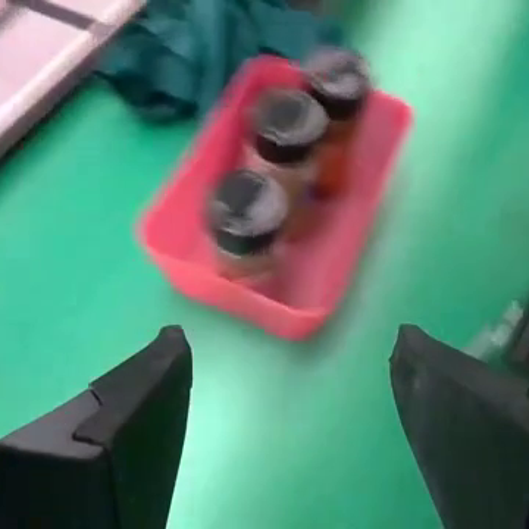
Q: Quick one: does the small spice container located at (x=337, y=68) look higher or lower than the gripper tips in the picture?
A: higher
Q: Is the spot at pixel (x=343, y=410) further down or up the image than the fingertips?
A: down
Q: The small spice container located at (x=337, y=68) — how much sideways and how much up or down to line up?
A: right 1.8 inches, up 2.8 inches
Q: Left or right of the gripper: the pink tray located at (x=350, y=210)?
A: right
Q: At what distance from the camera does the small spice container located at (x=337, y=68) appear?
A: about 11.6 inches
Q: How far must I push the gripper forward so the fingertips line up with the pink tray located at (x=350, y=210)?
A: about 10.6 inches
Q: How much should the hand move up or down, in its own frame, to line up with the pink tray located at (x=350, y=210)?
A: down 1.1 inches
